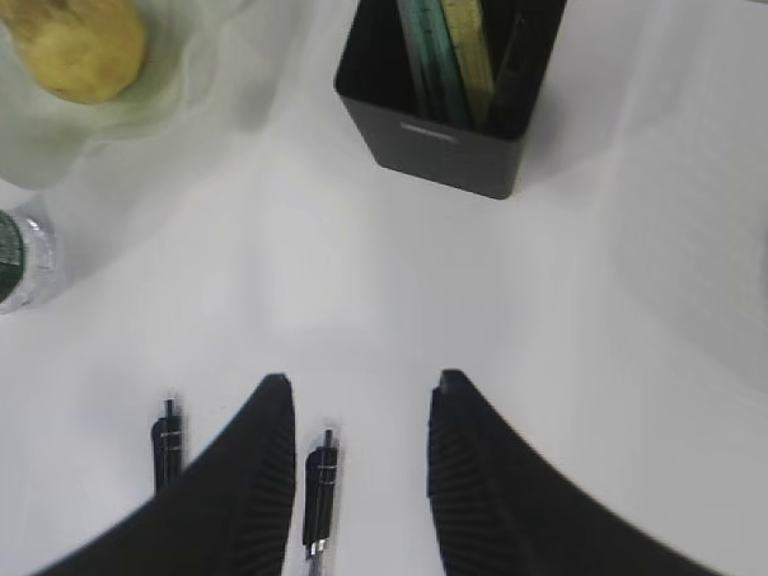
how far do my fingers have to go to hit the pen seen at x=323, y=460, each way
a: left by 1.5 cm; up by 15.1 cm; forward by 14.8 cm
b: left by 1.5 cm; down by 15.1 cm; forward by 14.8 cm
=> b
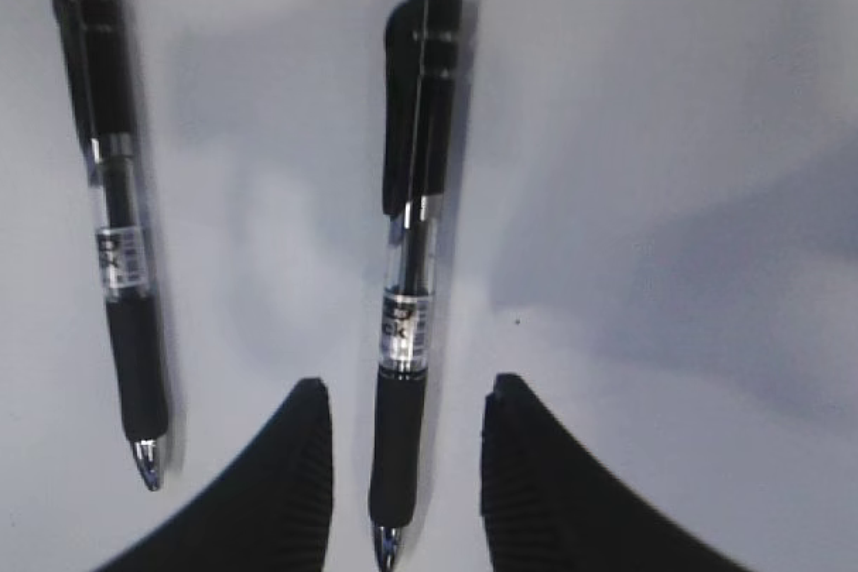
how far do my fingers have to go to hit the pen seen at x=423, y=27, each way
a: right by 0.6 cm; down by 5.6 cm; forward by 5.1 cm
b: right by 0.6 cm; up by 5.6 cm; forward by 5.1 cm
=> b
